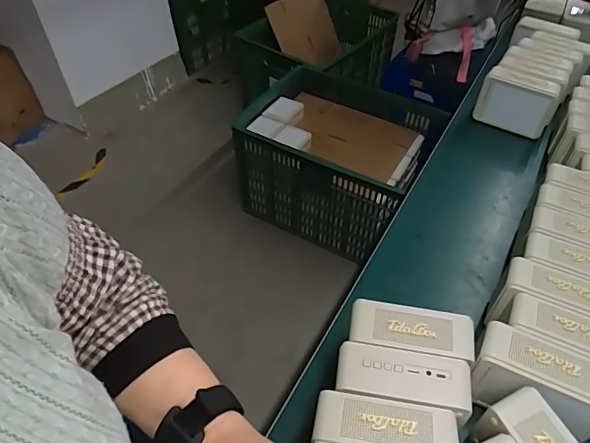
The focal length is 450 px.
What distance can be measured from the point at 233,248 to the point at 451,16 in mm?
1176

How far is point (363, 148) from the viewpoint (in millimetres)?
1702

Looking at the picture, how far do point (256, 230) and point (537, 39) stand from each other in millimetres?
1181

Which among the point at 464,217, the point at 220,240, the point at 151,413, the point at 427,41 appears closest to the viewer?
the point at 151,413

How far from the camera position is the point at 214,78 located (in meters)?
2.657

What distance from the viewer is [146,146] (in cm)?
210.4

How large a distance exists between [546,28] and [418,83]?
758 mm

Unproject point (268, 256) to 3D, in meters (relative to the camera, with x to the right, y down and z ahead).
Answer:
(-0.107, 0.142, 1.816)

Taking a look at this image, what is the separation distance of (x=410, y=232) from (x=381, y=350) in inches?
11.51

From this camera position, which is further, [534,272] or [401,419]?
[534,272]

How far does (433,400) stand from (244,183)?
133.8 centimetres

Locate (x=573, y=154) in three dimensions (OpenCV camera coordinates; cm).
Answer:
(45.9, -11.0, 71.3)

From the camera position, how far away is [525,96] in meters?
0.862

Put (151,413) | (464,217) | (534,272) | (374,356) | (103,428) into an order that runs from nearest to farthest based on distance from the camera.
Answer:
1. (103,428)
2. (151,413)
3. (374,356)
4. (534,272)
5. (464,217)

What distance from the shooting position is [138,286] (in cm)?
36.9

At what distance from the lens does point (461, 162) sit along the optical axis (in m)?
0.840

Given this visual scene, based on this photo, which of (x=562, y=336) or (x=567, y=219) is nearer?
(x=562, y=336)

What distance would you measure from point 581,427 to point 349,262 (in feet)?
3.843

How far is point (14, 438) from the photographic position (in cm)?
21.0

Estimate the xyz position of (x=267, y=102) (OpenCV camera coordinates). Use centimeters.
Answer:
(-10.5, -45.9, 171.3)

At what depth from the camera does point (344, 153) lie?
1.658 m

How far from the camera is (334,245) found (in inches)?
64.82

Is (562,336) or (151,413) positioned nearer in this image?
(151,413)
